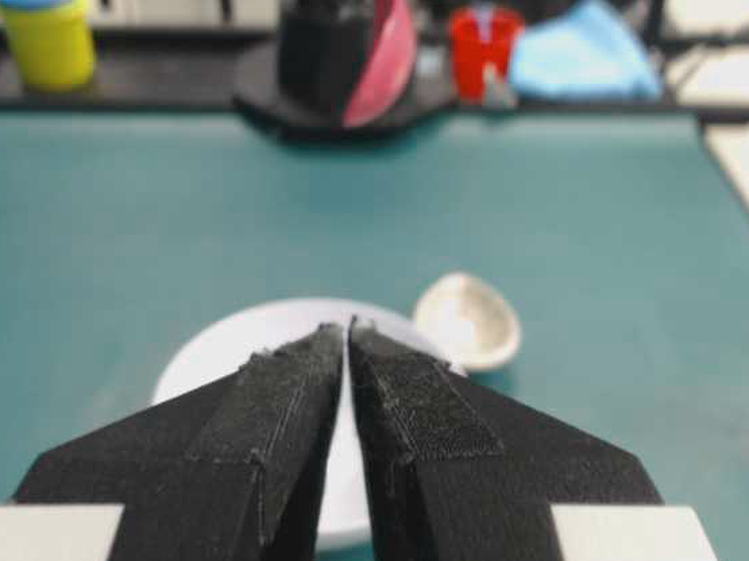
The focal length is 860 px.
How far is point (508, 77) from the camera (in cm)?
40.2
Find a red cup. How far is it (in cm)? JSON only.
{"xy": [474, 51], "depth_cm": 39.4}
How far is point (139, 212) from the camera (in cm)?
34.4
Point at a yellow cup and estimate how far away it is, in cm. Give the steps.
Position in the image: (50, 43)
Opposite edges: (11, 50), (92, 41)
Apparent size = √((92 − 11)² + (50 − 41)²) = 81 px
Actual size ≈ 3.8 cm
Distance from the camera = focal length × actual size / apparent size = 860 × 3.8 / 81 = 40.3 cm
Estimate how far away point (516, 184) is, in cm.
36.5
